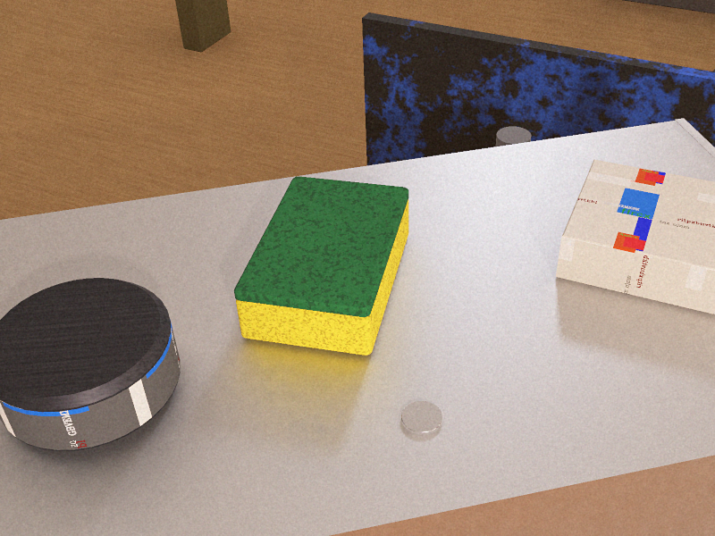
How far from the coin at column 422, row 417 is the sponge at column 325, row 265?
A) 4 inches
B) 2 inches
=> A) 4 inches
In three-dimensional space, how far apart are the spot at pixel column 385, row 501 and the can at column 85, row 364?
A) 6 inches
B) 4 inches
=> A) 6 inches
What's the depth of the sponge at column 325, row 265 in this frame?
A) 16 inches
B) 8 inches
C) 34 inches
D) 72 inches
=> A) 16 inches
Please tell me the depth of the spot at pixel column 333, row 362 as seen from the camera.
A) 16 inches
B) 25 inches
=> A) 16 inches
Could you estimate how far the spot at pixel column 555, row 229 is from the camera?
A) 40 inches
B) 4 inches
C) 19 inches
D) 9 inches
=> C) 19 inches
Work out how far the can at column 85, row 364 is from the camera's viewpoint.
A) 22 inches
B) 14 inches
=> B) 14 inches
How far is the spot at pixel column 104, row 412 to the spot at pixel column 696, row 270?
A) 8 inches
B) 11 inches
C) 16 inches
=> B) 11 inches
